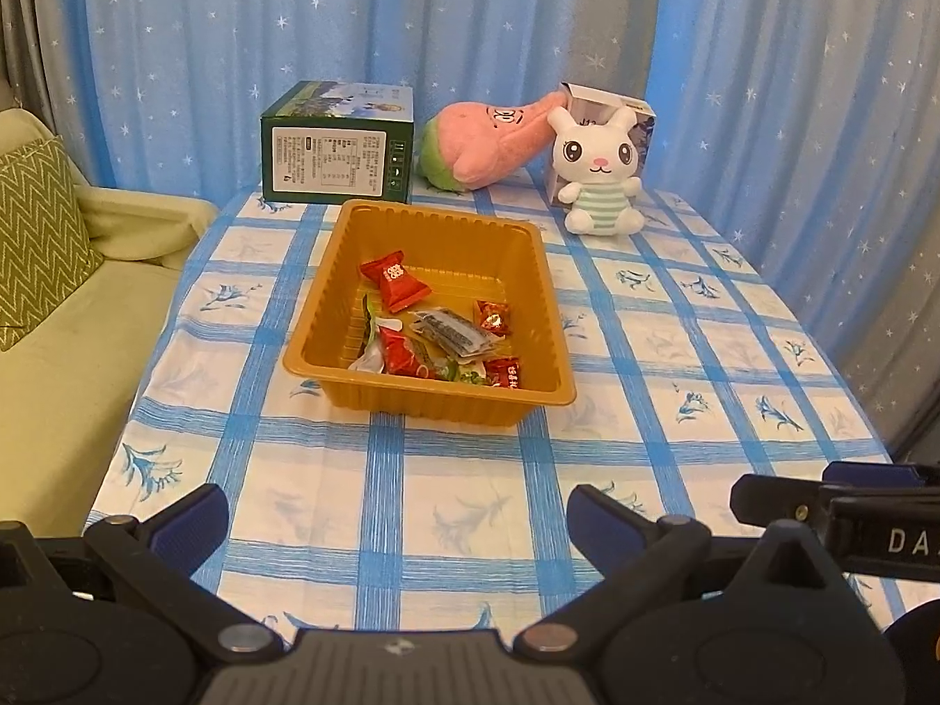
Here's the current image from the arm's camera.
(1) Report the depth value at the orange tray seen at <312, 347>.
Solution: Maybe 39.7 centimeters.
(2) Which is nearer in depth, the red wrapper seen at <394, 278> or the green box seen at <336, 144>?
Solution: The red wrapper, it seems.
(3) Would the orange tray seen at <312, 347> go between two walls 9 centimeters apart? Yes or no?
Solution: No
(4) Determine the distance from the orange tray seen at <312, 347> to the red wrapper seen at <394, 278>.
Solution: ~15.5 centimeters
